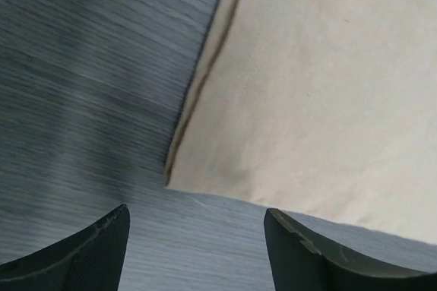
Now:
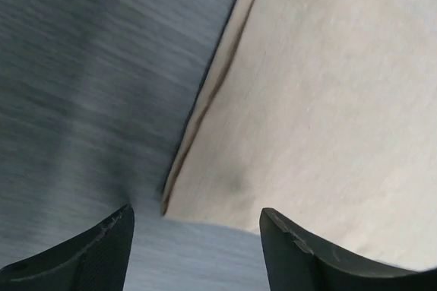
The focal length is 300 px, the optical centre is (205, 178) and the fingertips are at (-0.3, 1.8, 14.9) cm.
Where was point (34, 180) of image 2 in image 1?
[35, 153]
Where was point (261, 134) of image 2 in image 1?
[262, 102]
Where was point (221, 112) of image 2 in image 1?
[221, 80]
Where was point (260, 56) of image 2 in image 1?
[258, 20]
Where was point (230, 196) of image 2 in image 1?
[232, 167]
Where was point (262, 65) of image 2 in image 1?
[260, 30]
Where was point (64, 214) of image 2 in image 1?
[67, 187]
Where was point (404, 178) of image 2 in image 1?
[404, 146]
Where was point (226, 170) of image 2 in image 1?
[227, 140]
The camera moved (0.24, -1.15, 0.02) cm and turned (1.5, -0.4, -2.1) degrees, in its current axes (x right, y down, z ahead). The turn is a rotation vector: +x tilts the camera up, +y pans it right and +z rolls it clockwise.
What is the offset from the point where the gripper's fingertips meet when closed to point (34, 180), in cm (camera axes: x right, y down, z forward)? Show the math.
Same point in image 1: (35, 153)
Lens distortion: small
Corrected for the turn = (35, 153) rotated by (-1.5, 0.4, 2.1) degrees = (39, 155)
Shift in y = 155 − 180 = -25 px
Pixels from centre = 155 − 178 = -23 px
Depth = (focal length × move down − pixels from centre × move ahead) / shift = (300 × (-1.15) − (-23) × 0.02) / (-25) = (-345 − (-0.46)) / (-25) = -344.54 / (-25) = 13.8 cm
Right of the camera = (x − centre x) × depth / focal length = (34 − 205) × 13.8 / 300 = -7.9 cm
Down from the camera = (y − centre y) × depth / focal length = (180 − 178) × 13.8 / 300 = 0.1 cm
From the fingertips = (right, down, depth) − fingertips = (-7.9, 0.1, 13.8) − (-0.3, 1.8, 14.9) = (-7.6, -1.7, -1.1) cm
Between the fingers? no
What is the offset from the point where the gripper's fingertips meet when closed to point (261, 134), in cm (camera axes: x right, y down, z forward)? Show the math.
Same point in image 1: (262, 102)
Lens distortion: small
Corrected for the turn = (262, 102) rotated by (-1.5, 0.4, 2.1) degrees = (266, 112)
Shift in y = 112 − 134 = -22 px
Pixels from centre = 112 − 178 = -66 px
Depth = (focal length × move down − pixels from centre × move ahead) / shift = (300 × (-1.15) − (-66) × 0.02) / (-22) = (-345 − (-1.32)) / (-22) = -343.68 / (-22) = 15.6 cm
Right of the camera = (x − centre x) × depth / focal length = (261 − 205) × 15.6 / 300 = 2.9 cm
Down from the camera = (y − centre y) × depth / focal length = (134 − 178) × 15.6 / 300 = -2.3 cm
From the fingertips = (right, down, depth) − fingertips = (2.9, -2.3, 15.6) − (-0.3, 1.8, 14.9) = (3.2, -4.1, 0.7) cm
Between the fingers? no
